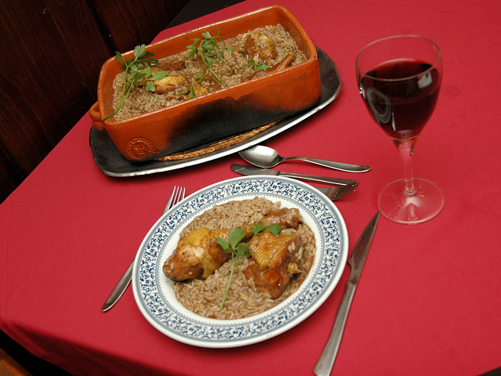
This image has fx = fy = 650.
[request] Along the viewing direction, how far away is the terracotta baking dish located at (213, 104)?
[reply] 0.872 metres
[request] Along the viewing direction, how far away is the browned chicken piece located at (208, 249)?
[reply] 0.702 metres
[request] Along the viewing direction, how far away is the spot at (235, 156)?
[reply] 0.896 metres
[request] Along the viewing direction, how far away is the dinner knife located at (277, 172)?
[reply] 0.833 metres
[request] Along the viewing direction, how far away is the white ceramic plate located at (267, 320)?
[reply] 0.650 metres
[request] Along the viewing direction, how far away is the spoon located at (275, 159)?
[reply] 0.859 metres
